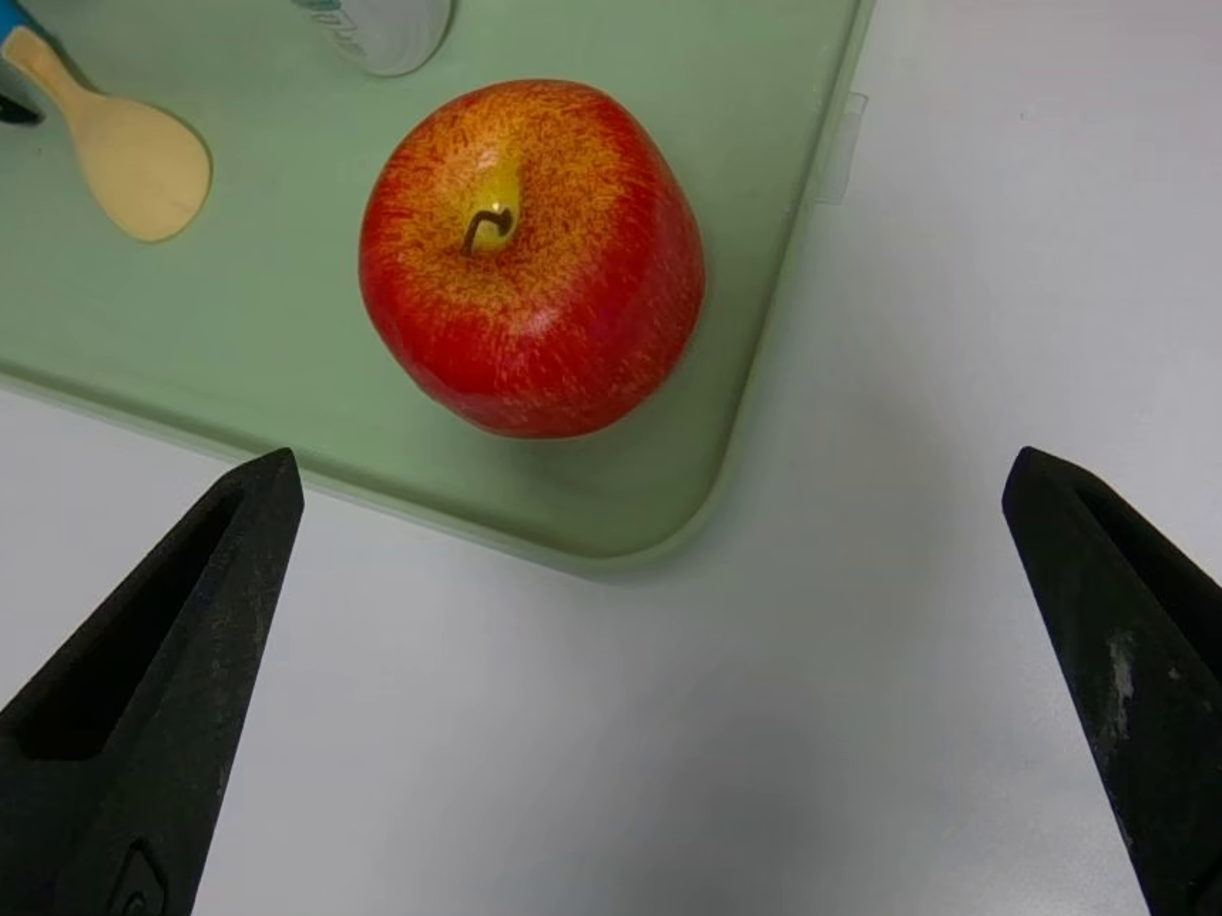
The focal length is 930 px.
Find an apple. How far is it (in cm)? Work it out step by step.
Position in the image: (530, 257)
Edges: (426, 119), (640, 404)
Span in pixels = √((640 − 426)² + (404 − 119)²) = 356 px
Physical span ≈ 7.9 cm
Distance = focal length × physical span ÷ span in pixels = 930 × 7.9 ÷ 356 = 20.6 cm
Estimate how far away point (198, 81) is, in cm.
31.9
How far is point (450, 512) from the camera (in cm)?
26.6
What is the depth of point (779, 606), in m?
0.23
